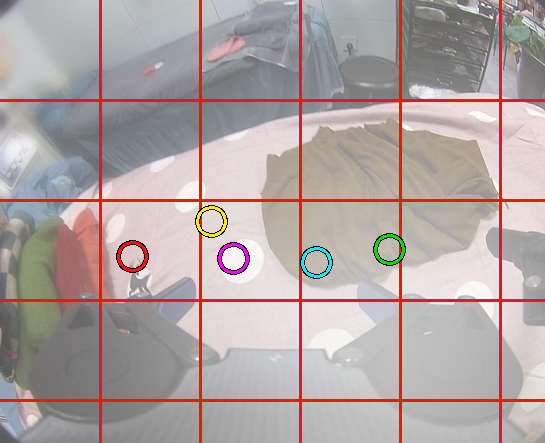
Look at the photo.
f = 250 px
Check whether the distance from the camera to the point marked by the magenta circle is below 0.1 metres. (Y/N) N.
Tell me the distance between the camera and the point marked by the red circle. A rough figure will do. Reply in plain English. In this image, the depth of the point marked by the red circle is roughly 0.40 metres.
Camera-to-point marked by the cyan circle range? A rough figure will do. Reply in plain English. Looking through the camera, the point marked by the cyan circle is about 0.30 metres away.
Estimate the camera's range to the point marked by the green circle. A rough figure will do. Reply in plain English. The distance from the camera to the point marked by the green circle is 0.28 metres.
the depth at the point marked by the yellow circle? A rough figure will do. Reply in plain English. The camera depth at the point marked by the yellow circle is 0.40 metres.
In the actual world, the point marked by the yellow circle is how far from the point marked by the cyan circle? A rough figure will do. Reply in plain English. The estimated distance from the point marked by the cyan circle to the point marked by the yellow circle is 0.19 metres.
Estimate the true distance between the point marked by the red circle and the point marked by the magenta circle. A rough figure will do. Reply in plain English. distance from the point marked by the red circle to the point marked by the magenta circle is roughly 0.20 metres
